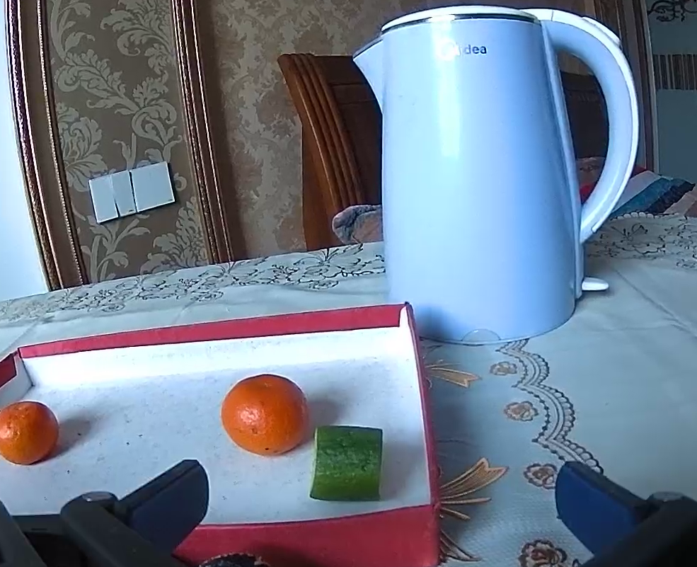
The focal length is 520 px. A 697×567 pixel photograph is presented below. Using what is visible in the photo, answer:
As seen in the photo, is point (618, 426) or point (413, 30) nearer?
point (618, 426)

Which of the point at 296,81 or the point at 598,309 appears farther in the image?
the point at 296,81

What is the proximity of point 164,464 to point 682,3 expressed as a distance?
3.774m

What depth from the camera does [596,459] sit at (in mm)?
215

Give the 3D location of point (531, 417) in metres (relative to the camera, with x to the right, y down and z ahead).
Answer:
(0.096, 0.069, 0.259)

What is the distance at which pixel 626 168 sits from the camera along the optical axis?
34.9 cm

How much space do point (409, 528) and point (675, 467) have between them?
132 millimetres

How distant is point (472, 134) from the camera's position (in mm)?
334

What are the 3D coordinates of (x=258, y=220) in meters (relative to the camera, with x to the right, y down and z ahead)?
(-0.220, -0.156, 1.275)

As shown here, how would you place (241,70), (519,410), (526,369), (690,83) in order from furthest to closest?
(690,83) > (241,70) > (526,369) > (519,410)

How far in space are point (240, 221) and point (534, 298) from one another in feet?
3.236

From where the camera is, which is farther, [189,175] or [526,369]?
[189,175]

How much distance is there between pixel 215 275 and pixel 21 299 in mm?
336

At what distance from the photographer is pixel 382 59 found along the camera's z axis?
36.1 centimetres

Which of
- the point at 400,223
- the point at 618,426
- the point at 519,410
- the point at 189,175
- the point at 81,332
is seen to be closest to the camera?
the point at 618,426

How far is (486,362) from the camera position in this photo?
325 mm

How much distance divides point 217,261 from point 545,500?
1052mm

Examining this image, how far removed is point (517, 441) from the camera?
0.793 feet

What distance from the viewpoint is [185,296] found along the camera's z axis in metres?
0.558

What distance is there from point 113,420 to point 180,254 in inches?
33.05

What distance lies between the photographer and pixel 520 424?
25.3 cm

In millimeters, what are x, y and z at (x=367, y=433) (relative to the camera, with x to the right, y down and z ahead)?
(8, 62, 214)

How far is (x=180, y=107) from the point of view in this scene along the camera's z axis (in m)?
1.060
